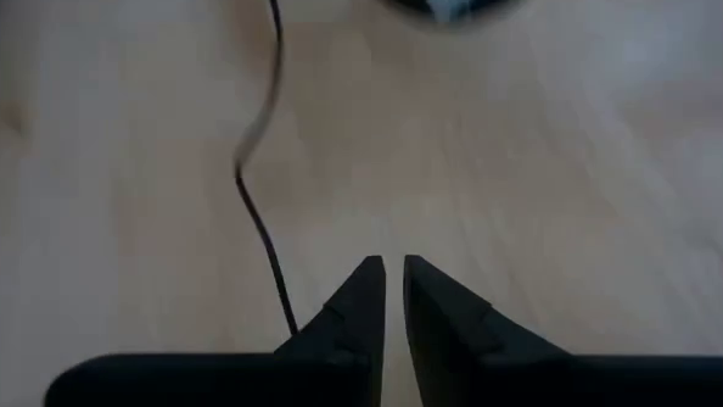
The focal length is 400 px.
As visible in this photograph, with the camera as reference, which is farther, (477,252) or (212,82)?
(212,82)

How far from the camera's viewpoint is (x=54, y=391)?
0.035m

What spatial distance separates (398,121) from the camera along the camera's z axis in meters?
0.170

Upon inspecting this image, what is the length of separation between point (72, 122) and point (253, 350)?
0.483ft

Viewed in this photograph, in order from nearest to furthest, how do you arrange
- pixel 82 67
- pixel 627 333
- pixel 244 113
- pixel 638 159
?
pixel 627 333 < pixel 638 159 < pixel 244 113 < pixel 82 67

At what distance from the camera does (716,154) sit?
149 millimetres

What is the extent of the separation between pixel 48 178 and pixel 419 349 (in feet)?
0.605

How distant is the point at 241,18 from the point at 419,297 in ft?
0.607

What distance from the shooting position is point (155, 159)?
6.90 inches

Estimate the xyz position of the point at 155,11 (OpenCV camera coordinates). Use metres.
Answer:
(-0.115, -0.107, 0.218)

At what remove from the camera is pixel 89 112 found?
0.191m

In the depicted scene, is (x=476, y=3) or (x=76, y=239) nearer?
(x=76, y=239)

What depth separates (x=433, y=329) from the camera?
77 mm

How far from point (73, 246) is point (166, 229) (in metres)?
0.040

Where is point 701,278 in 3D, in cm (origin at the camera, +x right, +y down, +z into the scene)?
(11.3, 2.5, 13.1)

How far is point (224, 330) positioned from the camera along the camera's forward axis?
0.460ft

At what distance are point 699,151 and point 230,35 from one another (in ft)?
0.699

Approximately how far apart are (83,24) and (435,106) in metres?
0.203

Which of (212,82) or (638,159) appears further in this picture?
(212,82)

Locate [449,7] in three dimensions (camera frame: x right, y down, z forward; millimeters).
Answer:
(43, -96, 195)

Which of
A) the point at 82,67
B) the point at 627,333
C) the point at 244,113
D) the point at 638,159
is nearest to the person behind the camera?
the point at 627,333

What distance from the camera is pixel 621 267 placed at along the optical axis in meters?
0.136

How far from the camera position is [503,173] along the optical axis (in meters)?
0.155
